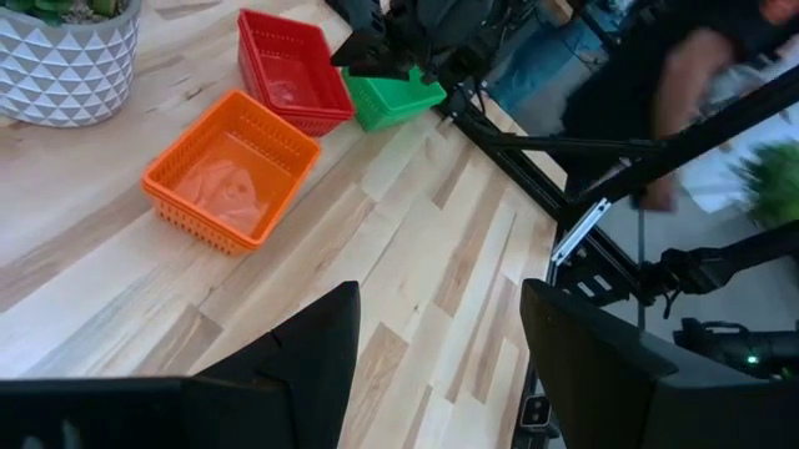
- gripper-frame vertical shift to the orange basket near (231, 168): 37 mm down
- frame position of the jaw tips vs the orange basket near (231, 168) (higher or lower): lower
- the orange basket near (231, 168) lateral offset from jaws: 207 mm left
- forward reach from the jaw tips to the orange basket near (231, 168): 357 mm
